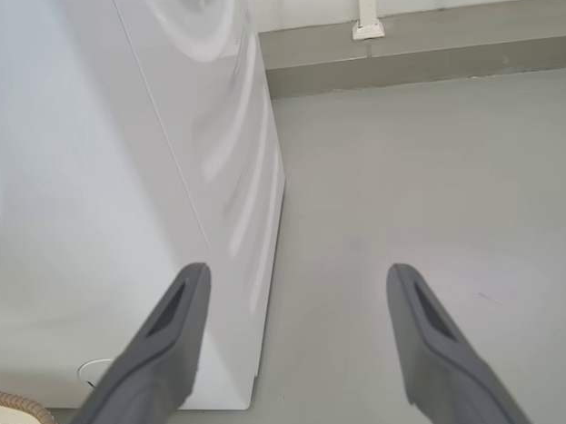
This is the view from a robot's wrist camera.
Is the spot at pixel (311, 130) further away from the camera than the spot at pixel (425, 303)? Answer yes or no. -> yes
Where along the depth axis is the spot at pixel (304, 40), counting from the camera? -> It's about 119.9 centimeters away.
Need depth of the spot at pixel (320, 94) from the camera. -> 112.8 centimeters.
